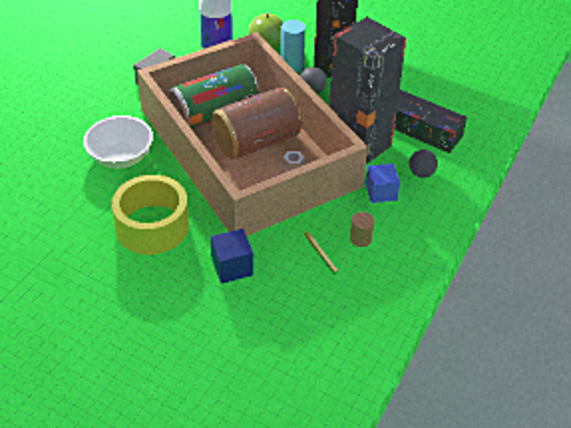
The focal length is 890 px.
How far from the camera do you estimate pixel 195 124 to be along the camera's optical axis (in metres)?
1.27

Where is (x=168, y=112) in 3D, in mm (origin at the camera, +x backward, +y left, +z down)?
(-1219, 162, -140)

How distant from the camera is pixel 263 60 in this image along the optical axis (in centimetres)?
134.1

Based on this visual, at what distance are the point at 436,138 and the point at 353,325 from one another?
0.34 m

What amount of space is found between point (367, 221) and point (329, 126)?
0.534 ft

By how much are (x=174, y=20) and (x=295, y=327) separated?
2.161 feet

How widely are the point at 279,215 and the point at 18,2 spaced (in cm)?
68.3

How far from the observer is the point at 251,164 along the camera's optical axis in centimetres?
125.5

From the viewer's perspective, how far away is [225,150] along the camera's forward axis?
125.0 centimetres

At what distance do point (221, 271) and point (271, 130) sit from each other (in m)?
0.24

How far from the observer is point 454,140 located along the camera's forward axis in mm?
1275

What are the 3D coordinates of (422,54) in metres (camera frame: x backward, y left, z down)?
(-1.447, -0.226, -0.261)

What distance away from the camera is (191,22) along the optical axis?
1494mm

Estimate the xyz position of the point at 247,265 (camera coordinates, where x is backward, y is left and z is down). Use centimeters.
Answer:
(-110.5, 4.6, 6.2)

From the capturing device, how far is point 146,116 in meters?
1.32

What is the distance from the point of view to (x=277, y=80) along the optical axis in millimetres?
1323

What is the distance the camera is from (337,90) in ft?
3.96
